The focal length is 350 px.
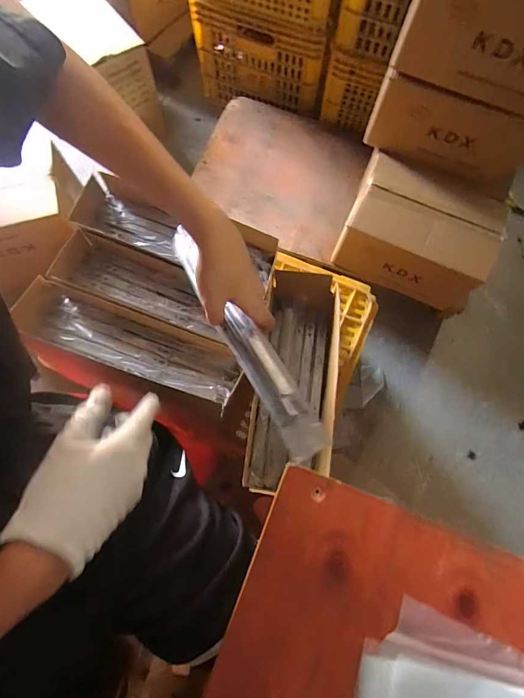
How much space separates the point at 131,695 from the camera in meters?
0.769

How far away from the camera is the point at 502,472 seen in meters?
0.886

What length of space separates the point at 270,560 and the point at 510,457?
35.84 inches

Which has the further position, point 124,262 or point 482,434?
point 482,434

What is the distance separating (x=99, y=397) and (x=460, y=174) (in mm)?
871

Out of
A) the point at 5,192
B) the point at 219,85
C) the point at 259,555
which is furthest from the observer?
the point at 219,85

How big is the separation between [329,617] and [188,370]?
1.159 ft

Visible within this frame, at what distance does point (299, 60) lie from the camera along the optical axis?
0.950m

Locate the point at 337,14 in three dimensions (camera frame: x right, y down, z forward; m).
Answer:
(0.174, -0.773, 0.797)

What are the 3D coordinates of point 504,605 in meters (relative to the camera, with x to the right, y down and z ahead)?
(0.178, 0.189, 0.254)

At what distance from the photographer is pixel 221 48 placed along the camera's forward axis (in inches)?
40.64

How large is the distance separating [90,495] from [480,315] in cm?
112.0

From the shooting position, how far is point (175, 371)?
51.7cm

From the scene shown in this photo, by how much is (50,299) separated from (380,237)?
660 millimetres

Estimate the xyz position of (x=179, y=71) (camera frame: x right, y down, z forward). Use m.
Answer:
(-0.284, -0.958, 1.192)

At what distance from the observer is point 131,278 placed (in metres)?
0.572

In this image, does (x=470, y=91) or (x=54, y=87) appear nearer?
(x=54, y=87)

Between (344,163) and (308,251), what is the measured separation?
0.295 meters

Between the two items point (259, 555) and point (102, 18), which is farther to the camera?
point (102, 18)

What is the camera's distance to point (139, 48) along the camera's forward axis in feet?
3.091

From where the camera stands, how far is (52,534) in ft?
0.773

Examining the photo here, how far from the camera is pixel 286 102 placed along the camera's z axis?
1.083 m

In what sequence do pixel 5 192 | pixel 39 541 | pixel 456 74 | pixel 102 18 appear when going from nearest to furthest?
pixel 39 541, pixel 456 74, pixel 5 192, pixel 102 18
